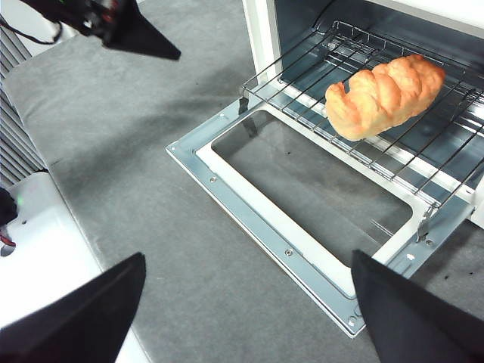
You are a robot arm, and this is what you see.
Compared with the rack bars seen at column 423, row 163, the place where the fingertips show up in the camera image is lower.
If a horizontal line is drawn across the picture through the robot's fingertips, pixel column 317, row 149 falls above it.
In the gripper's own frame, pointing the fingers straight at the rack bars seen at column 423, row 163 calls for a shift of 6.7 inches to the right and 1.3 inches down.
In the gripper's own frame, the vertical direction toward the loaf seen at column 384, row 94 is up.
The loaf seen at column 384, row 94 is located 9.4 inches from the end effector's fingertips.
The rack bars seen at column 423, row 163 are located 10.8 inches from the end effector's fingertips.
